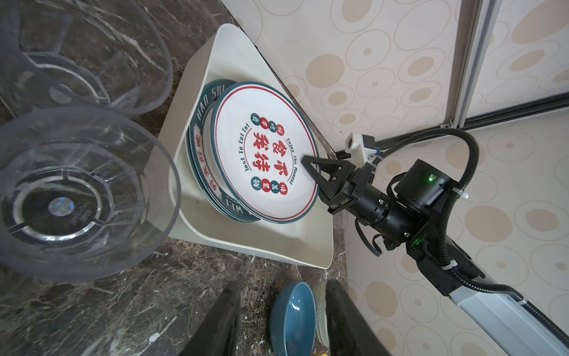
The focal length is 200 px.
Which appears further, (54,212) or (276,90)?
(276,90)

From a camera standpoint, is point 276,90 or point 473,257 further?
point 473,257

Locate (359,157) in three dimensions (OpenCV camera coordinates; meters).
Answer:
(0.141, -0.035, 0.365)

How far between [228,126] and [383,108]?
608 millimetres

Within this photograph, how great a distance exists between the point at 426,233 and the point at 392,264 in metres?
0.510

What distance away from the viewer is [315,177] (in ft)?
1.103

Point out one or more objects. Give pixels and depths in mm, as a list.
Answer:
- dark-rimmed plate [197, 144]: 230 mm

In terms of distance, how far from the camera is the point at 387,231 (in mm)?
322

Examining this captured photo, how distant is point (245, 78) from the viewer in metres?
0.317

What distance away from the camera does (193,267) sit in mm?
235

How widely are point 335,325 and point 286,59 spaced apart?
1.835ft

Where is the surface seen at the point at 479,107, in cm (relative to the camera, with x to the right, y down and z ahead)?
(64.4, -21.6, 65.0)

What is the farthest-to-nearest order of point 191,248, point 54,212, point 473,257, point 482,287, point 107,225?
point 473,257 > point 482,287 > point 191,248 > point 107,225 > point 54,212

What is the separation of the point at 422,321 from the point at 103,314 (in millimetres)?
820

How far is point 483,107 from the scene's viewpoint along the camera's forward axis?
25.69 inches

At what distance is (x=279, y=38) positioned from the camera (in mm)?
473

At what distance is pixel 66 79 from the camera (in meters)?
0.168

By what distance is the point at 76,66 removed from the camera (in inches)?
6.86
